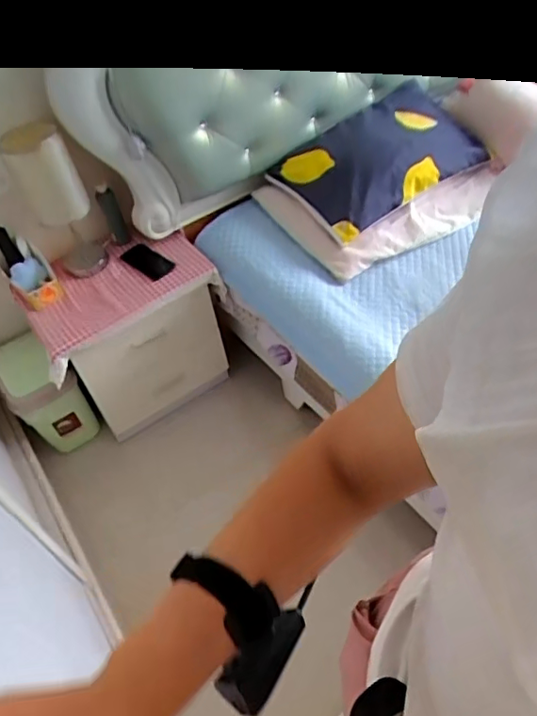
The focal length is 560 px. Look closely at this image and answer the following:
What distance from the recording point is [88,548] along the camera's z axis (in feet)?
5.333

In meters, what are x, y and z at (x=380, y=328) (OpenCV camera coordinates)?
(0.264, -0.070, 1.325)

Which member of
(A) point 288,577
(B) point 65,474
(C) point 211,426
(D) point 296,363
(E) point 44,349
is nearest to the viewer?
(A) point 288,577

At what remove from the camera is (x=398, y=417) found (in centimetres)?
37.7

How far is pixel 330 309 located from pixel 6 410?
0.892 m

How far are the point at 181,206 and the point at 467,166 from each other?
819 mm

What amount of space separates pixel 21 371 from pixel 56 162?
0.532m

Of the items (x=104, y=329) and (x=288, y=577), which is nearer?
(x=288, y=577)

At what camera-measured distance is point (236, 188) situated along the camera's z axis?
64.35 inches

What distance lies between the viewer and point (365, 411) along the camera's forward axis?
39.1 centimetres

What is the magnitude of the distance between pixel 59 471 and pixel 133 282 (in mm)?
609

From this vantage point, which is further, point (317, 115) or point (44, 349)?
point (317, 115)

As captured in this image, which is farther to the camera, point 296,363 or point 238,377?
point 238,377

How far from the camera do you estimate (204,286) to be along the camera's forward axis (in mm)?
1488

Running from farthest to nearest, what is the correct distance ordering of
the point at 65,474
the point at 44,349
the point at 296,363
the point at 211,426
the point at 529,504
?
1. the point at 211,426
2. the point at 65,474
3. the point at 296,363
4. the point at 44,349
5. the point at 529,504

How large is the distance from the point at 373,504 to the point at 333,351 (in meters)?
0.988

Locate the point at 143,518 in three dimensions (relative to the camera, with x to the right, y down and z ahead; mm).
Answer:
(-379, 487, 1703)

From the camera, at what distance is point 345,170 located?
149.1cm

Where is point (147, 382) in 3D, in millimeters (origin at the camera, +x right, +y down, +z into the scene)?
(-350, 72, 1623)

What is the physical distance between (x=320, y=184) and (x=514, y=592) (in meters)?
1.362

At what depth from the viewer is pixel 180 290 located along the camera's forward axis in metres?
1.449

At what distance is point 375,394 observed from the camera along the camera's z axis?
0.388 m

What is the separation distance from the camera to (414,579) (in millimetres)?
469
